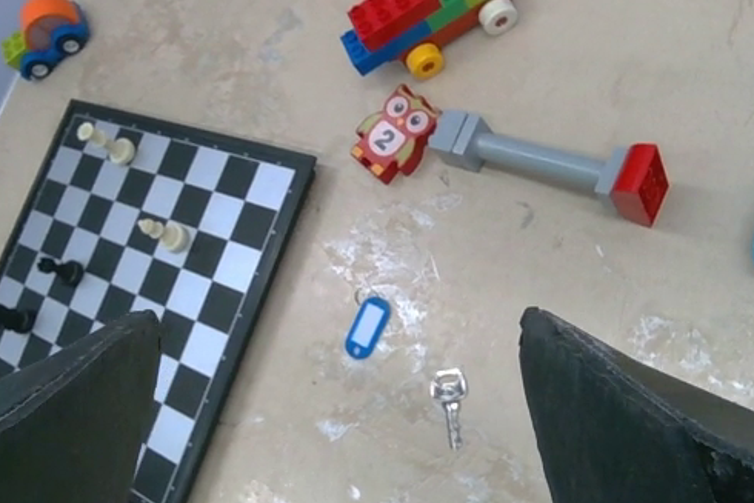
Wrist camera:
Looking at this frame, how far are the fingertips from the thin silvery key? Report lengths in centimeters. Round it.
33 cm.
